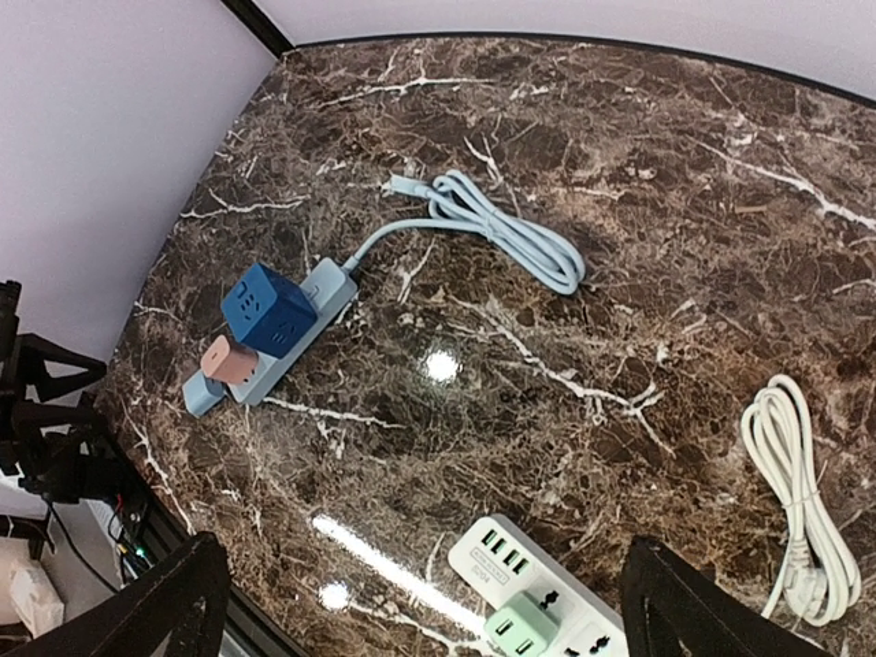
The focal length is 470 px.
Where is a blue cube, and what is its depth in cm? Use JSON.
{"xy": [268, 314], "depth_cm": 39.4}
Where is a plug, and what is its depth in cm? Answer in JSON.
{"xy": [522, 628], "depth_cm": 23.8}
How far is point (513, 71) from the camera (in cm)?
47.4
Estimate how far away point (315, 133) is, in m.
0.59
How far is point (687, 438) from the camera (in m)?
0.30
